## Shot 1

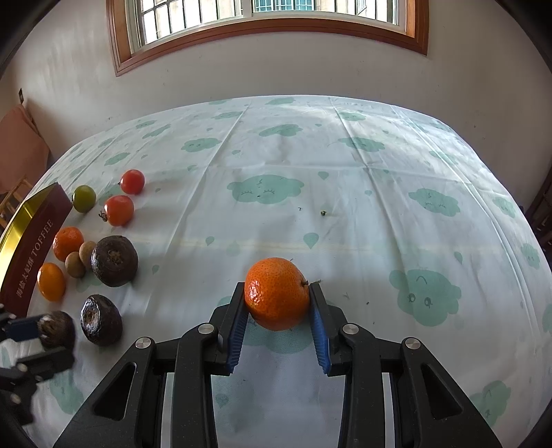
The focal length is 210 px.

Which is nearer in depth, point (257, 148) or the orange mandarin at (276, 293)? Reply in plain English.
The orange mandarin at (276, 293) is nearer.
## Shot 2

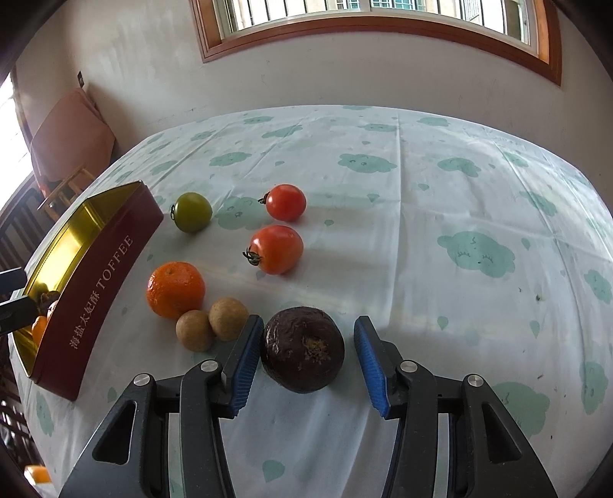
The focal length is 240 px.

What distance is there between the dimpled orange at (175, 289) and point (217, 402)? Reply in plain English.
I'd say 8.6 cm.
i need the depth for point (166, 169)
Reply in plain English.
Close to 33.2 cm.
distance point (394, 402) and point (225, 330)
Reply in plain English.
approx 9.1 cm
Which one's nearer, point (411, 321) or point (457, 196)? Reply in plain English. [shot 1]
Point (411, 321) is nearer.
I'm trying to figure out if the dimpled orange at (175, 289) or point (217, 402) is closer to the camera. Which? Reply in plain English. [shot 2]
point (217, 402)
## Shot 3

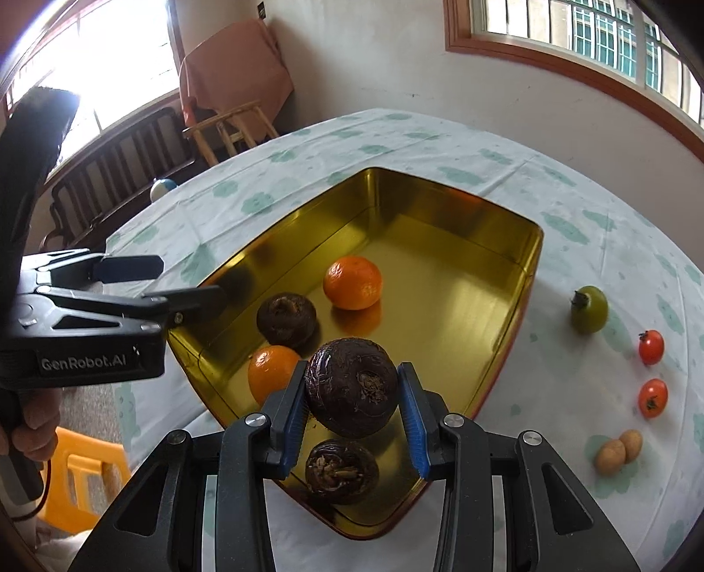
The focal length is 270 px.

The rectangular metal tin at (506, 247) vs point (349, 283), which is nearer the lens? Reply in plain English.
Point (349, 283) is closest.
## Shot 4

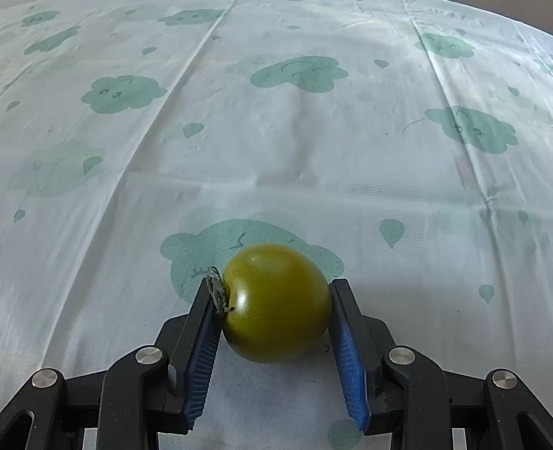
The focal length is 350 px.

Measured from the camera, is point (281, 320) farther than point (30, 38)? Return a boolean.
false
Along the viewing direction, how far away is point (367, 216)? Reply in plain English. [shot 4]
Roughly 15.2 cm from the viewpoint.
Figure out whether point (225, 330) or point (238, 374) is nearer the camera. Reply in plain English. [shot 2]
The closer one is point (238, 374).
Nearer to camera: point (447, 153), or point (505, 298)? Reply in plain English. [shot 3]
It looks like point (505, 298) is nearer.
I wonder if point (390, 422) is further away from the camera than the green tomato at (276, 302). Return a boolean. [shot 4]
false
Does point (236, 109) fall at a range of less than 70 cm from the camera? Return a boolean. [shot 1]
true
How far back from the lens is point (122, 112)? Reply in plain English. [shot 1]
I'd estimate 85.9 cm.
